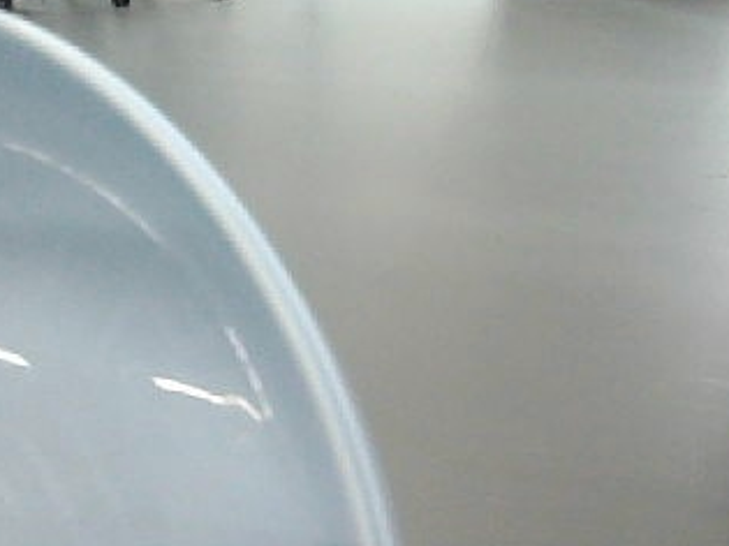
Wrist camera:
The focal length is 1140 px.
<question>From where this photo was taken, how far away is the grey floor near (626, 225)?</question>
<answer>2.47 m</answer>
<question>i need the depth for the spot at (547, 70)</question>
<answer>3.36 m</answer>
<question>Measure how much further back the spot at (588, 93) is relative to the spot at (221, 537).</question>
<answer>3.05 m</answer>
